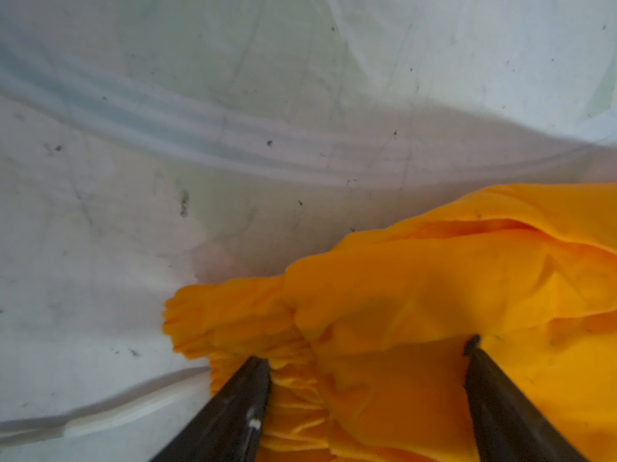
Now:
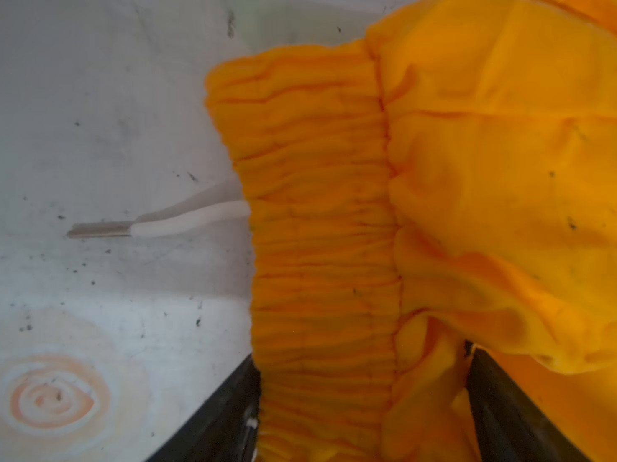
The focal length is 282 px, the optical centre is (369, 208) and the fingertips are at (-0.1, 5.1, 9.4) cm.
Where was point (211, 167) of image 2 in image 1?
[154, 341]
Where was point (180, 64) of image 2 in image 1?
[125, 246]
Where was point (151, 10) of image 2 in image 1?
[95, 195]
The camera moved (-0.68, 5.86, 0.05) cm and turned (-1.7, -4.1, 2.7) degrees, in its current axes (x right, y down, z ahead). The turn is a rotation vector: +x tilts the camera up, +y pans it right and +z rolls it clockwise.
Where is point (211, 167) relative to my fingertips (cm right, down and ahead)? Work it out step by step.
Match in image 1: (154, 341)
Lens distortion: small
Corrected for the turn = (154, 341) rotated by (1.7, 4.1, -2.7) degrees = (193, 334)
Disparity in y = 334 - 167 = 167 px
Pixels from centre = 334 - 208 = 126 px
Depth = (focal length * move down - pixels from centre * move ahead) / disparity = (282 * 5.86 - 126 * 0.05) / 167 = (1652.52 - 6.3) / 167 = 1646.22 / 167 = 9.9 cm
Right of the camera = (x - centre x) * depth / focal length = (211 - 369) * 9.9 / 282 = -5.5 cm
Down from the camera = (y - centre y) * depth / focal length = (167 - 208) * 9.9 / 282 = -1.4 cm
From the fingertips = (right, down, depth) - fingertips = (-5.5, -1.4, 9.9) - (-0.1, 5.1, 9.4) = (-5.4, -6.5, 0.5) cm
Would closing now pinch that exact spot? no
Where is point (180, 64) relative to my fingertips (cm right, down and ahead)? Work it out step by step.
Match in image 1: (125, 246)
Lens distortion: small
Corrected for the turn = (125, 246) rotated by (1.7, 4.1, -2.7) degrees = (161, 246)
Disparity in y = 246 - 64 = 182 px
Pixels from centre = 246 - 208 = 38 px
Depth = (focal length * move down - pixels from centre * move ahead) / disparity = (282 * 5.86 - 38 * 0.05) / 182 = (1652.52 - 1.9) / 182 = 1650.62 / 182 = 9.1 cm
Right of the camera ~ -6.1 cm
Down from the camera ~ -4.3 cm
From the fingertips = (right, down, depth) - fingertips = (-6.1, -4.3, 9.1) - (-0.1, 5.1, 9.4) = (-6.0, -9.4, -0.3) cm
Would closing now pinch that exact spot? no
